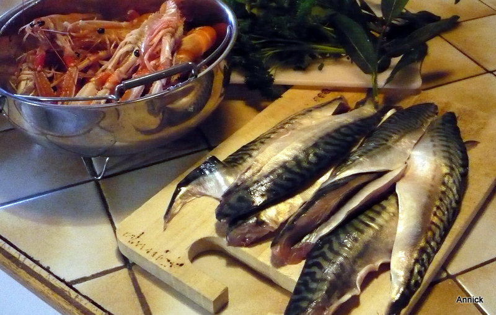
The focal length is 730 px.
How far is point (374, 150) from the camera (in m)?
0.711
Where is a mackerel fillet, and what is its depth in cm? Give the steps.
Position in the image: (243, 157)
Edges: (163, 217), (342, 97)
Span in pixels = √((342 − 163)² + (217 − 97)²) = 216 px
Physical span ≈ 21.0 cm
Distance = focal length × physical span / span in pixels = 730 × 21.0 / 216 = 71.0 cm
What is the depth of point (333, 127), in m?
0.740
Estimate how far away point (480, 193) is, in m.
0.711
